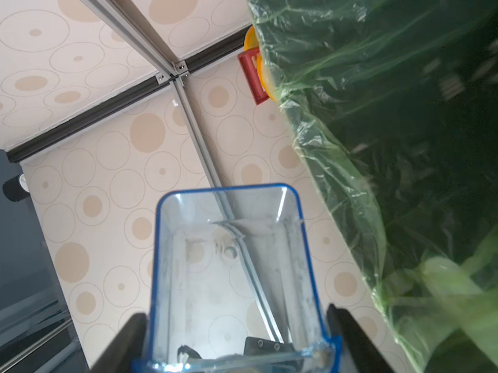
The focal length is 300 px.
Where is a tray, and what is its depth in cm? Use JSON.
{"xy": [231, 284], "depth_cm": 11.1}
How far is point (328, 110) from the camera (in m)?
0.166
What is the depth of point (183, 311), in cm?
10.0
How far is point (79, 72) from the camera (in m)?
0.659
